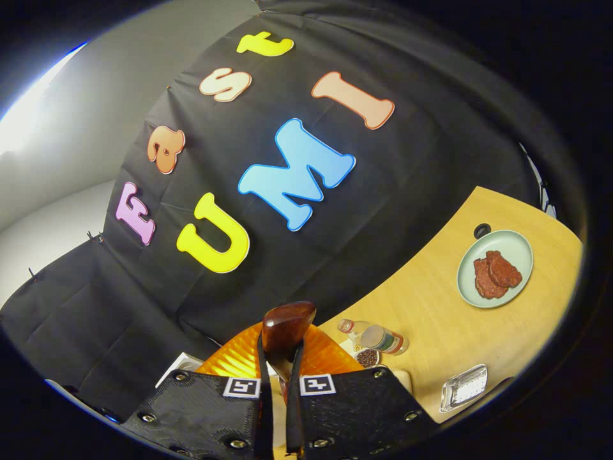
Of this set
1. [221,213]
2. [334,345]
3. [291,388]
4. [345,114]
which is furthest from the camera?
[221,213]

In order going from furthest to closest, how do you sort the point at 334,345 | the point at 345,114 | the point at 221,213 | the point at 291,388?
the point at 221,213
the point at 345,114
the point at 334,345
the point at 291,388

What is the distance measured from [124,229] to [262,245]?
2.591 feet

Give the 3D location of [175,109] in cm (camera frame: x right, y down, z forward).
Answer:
(-56.7, -64.1, 64.4)

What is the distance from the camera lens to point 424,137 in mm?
556

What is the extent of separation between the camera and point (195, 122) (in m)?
0.656

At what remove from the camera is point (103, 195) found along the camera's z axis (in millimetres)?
1540

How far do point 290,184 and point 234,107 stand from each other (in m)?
0.421

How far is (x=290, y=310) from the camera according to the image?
0.093 meters

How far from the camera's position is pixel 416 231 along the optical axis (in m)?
0.665

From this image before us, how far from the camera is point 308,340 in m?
0.105

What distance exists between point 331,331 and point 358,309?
0.140 meters

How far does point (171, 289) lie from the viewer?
2.680ft

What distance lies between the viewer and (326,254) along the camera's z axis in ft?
2.446

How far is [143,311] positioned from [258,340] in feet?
3.803

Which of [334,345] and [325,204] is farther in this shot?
[325,204]

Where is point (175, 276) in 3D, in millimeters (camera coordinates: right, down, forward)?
(-617, 257, 818)

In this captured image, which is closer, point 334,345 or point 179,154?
point 334,345

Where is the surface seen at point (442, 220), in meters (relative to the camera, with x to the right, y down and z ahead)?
(0.499, -0.043, 0.632)

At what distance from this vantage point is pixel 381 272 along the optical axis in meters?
0.732

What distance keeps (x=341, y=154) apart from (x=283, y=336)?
0.657 m

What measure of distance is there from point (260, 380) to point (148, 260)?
1.069m

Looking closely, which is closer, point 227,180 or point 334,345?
point 334,345
